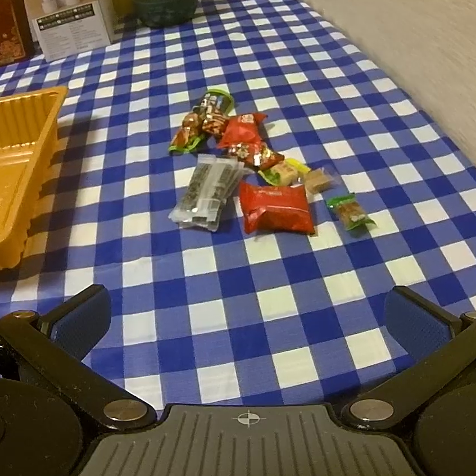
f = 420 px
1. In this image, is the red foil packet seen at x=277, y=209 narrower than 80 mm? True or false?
true
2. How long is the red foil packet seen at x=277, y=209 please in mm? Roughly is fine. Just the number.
62
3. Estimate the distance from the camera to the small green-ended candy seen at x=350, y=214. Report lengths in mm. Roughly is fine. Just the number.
369
